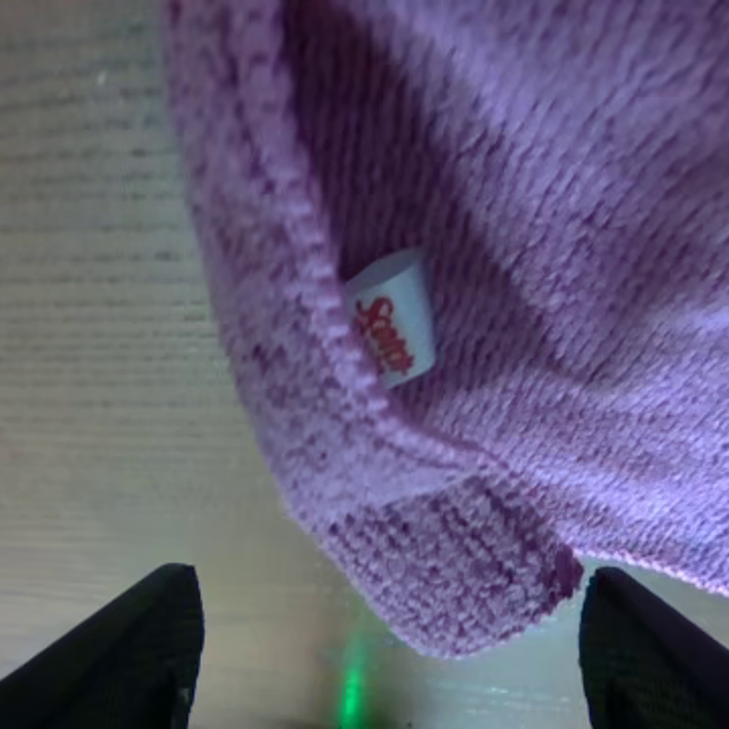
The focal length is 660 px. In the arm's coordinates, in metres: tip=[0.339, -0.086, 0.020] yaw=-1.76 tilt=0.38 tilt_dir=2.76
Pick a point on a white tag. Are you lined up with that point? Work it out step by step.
White tag: pixel (389, 310)
Going straight down, the gripper lands at: (379, 578)
Offset right in the picture ≈ 0.000 m
Offset up in the picture ≈ 0.034 m
Picture right, in the arm's axes = (cos(yaw), sin(yaw)) = (cos(-1.76), sin(-1.76)) = (-0.188, -0.982)
Picture up, in the arm's axes = (-sin(yaw), cos(yaw)) = (0.982, -0.188)
Move = offset right × picture right + offset up × picture up = 0.000 × (-0.188, -0.982) + 0.034 × (0.982, -0.188) = (0.033, -0.006) m
Goal = tip + move = (0.339, -0.086) + (0.033, -0.006) = (0.372, -0.092) m
Length of the move = √(0.033² + (-0.006)²) = 0.034 m
Lined up (within 0.02 m)? 0.034 ≥ 0.02, so no
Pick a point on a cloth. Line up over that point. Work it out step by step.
Cloth: pixel (699, 185)
Going straight down, the gripper lands at: (379, 578)
Offset right in the picture ≈ 0.033 m
Offset up in the picture ≈ 0.052 m
Picture right, in the arm's axes = (cos(yaw), sin(yaw)) = (cos(-1.76), sin(-1.76)) = (-0.188, -0.982)
Picture up, in the arm's axes = (-sin(yaw), cos(yaw)) = (0.982, -0.188)
Move = offset right × picture right + offset up × picture up = 0.033 × (-0.188, -0.982) + 0.052 × (0.982, -0.188) = (0.045, -0.042) m
Goal = tip + move = (0.339, -0.086) + (0.045, -0.042) = (0.384, -0.128) m
Length of the move = √(0.045² + (-0.042)²) = 0.062 m
Lined up already (within 0.02 m)? 0.062 ≥ 0.02, so no
